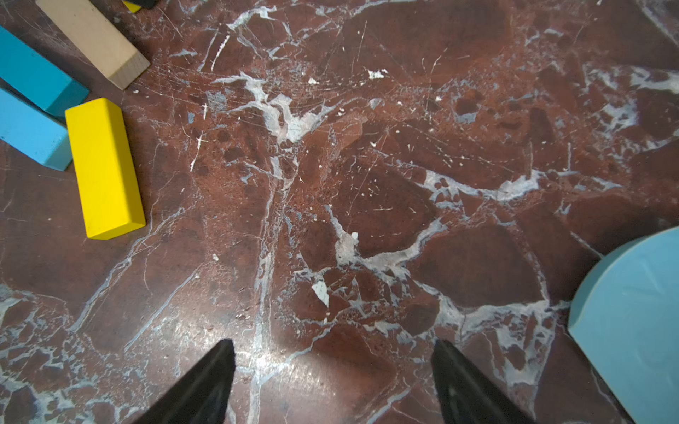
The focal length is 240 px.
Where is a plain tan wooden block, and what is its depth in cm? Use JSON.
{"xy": [111, 53], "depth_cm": 17.8}
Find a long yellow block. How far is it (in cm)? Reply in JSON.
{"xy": [100, 147], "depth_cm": 16.7}
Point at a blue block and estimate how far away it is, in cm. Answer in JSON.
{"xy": [50, 87], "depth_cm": 17.4}
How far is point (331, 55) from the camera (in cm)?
19.2
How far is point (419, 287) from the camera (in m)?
0.165
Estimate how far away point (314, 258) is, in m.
0.169
